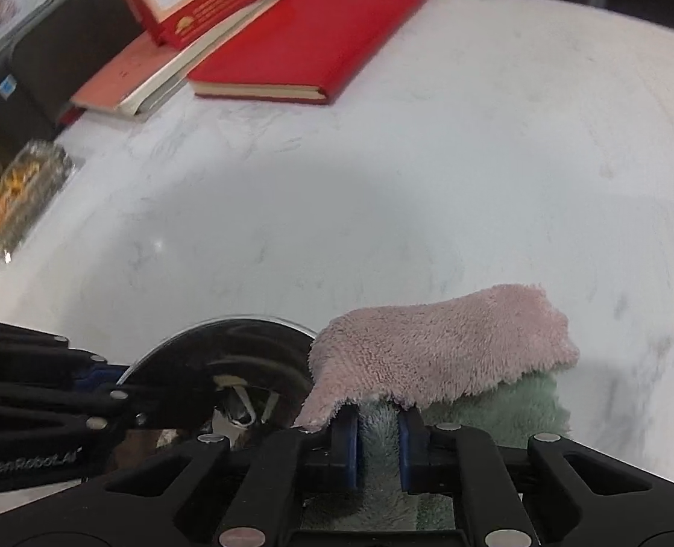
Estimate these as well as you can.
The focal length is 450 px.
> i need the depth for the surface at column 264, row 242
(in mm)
290 millimeters
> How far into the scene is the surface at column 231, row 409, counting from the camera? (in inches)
7.0 inches
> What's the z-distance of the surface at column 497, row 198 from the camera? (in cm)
25.5 centimeters
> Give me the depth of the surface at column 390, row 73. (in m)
0.358 meters
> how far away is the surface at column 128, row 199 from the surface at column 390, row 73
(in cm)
25.5 centimeters
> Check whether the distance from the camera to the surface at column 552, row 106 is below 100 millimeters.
no
